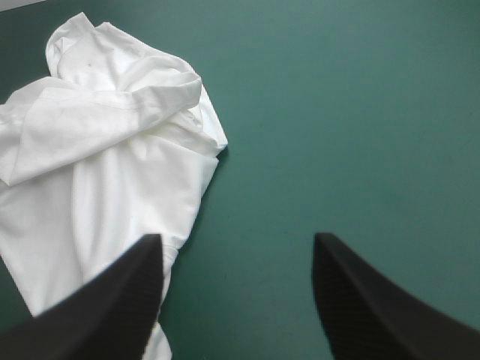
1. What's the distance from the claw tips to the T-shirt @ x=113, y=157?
32.1 cm in a straight line.
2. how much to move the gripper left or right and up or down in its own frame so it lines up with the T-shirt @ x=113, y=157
Shift 13.4 cm to the left and 6.9 cm down.
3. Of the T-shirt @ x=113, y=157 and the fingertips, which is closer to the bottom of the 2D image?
The fingertips are closer to the bottom edge than the T-shirt @ x=113, y=157.
